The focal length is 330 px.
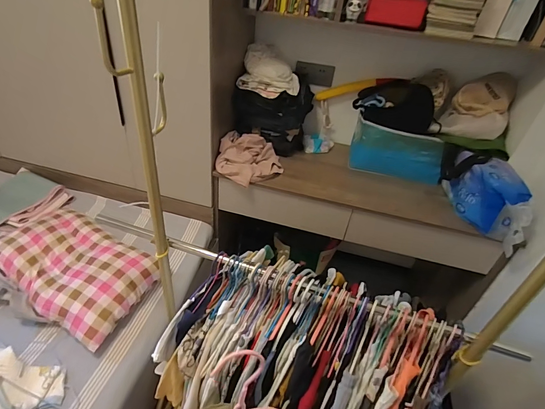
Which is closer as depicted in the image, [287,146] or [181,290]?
[181,290]

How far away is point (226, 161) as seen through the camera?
1.342 metres

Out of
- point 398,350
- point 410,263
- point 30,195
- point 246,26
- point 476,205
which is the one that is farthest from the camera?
point 410,263

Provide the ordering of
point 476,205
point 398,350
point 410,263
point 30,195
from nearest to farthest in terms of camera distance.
point 398,350
point 476,205
point 30,195
point 410,263

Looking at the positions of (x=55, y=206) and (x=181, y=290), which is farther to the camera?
(x=55, y=206)

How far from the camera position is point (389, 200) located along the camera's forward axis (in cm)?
134.3

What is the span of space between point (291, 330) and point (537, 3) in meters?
1.236

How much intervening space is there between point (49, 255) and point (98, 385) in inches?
19.33

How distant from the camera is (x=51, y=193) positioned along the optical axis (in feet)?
4.857

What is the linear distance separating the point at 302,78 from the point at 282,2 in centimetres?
36.1

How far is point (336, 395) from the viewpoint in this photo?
744 mm

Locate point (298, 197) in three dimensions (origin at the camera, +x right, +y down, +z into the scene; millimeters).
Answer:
(102, -30, 1346)

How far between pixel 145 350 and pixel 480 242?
48.11 inches

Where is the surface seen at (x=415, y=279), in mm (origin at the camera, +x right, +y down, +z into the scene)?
(775, 406, 1833)

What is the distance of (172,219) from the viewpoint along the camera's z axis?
1424mm

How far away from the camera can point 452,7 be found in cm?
109.4

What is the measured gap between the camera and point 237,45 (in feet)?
4.332

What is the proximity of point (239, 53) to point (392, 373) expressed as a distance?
3.985 feet

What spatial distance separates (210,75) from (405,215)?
2.872 ft

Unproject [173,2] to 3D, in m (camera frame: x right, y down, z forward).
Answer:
(-0.294, -0.600, 0.997)

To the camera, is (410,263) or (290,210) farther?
(410,263)

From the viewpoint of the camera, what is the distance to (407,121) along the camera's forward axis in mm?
1312

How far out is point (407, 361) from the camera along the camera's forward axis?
30.69 inches
